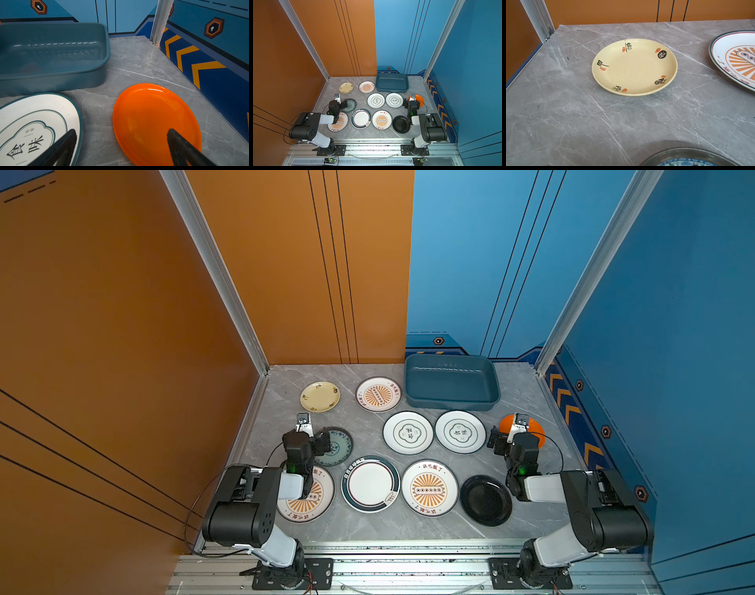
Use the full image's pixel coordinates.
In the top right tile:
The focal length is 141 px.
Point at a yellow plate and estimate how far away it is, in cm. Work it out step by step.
Pixel: (634, 67)
Edge pixels: (591, 67), (677, 67)
Span in pixels = 677 − 591 = 86 px
Physical span ≈ 15.1 cm
Distance from the camera = focal length × physical span / span in pixels = 141 × 15.1 / 86 = 24.8 cm
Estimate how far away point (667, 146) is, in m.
0.174
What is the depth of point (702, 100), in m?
0.212
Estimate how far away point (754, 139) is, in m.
0.170
